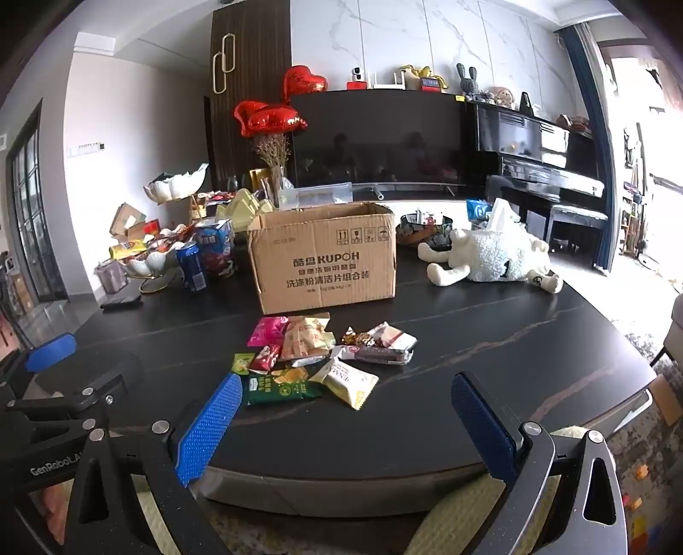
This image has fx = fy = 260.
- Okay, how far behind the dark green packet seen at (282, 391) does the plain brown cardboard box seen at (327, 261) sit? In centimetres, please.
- 12.4 cm.
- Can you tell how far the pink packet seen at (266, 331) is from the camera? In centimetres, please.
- 36.3 cm.
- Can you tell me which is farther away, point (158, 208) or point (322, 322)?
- Point (158, 208).
